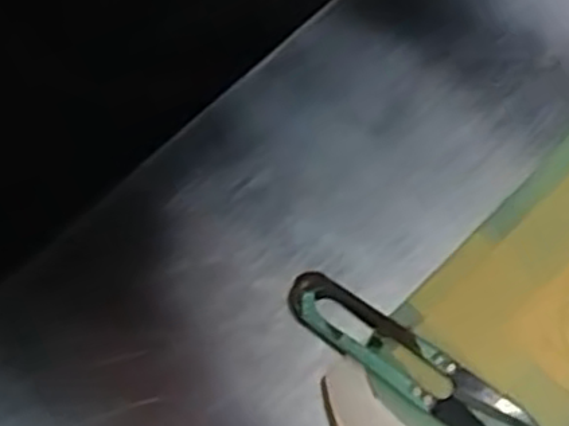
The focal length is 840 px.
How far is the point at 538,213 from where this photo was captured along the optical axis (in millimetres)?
339

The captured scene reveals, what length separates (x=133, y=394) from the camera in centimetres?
33.4

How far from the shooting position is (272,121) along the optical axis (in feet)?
1.223

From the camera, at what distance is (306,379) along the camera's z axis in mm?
327

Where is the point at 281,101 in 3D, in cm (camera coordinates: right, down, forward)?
(-0.1, -5.0, 37.7)

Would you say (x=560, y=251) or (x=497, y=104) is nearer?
(x=560, y=251)

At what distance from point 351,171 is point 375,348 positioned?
81mm

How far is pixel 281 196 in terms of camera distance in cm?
35.0

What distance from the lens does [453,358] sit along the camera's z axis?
0.315 metres

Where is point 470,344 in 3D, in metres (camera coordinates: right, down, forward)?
(0.071, 0.050, 0.317)

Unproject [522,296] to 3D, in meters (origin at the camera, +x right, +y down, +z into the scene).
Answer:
(0.093, 0.033, 0.325)

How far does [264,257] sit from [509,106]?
0.428 ft

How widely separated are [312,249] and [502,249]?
0.076 m

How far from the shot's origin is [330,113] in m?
0.374

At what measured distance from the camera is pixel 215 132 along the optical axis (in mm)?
375

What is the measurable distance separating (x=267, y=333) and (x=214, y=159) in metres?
0.086

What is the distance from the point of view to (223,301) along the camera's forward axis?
33.9 centimetres

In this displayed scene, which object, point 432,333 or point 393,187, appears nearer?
point 432,333

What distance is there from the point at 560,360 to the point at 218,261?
14.0cm

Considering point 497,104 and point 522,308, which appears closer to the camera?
point 522,308

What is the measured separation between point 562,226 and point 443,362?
76 millimetres
